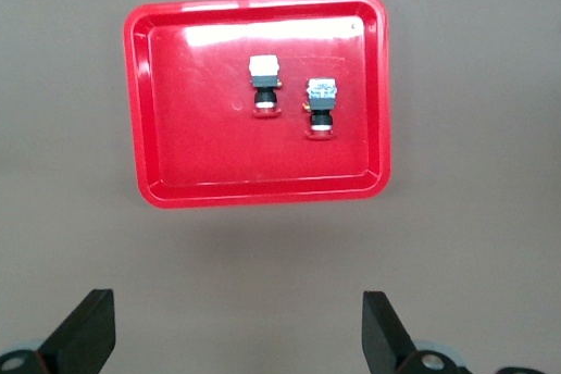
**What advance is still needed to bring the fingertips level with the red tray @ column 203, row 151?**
Estimated 16.3 in.

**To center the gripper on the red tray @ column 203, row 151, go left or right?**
Should be left.

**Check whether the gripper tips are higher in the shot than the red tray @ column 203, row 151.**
No.

